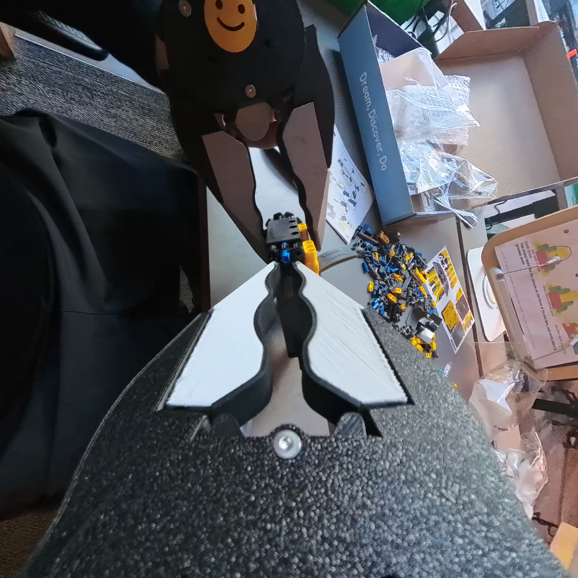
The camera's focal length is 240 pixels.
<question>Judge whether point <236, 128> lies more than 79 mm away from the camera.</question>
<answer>Yes</answer>
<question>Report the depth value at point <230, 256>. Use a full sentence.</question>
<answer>The distance between the lens and point <230, 256> is 262 mm.</answer>
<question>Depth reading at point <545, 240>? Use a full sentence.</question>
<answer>Point <545, 240> sits 443 mm from the camera.</answer>
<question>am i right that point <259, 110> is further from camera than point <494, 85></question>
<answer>No</answer>
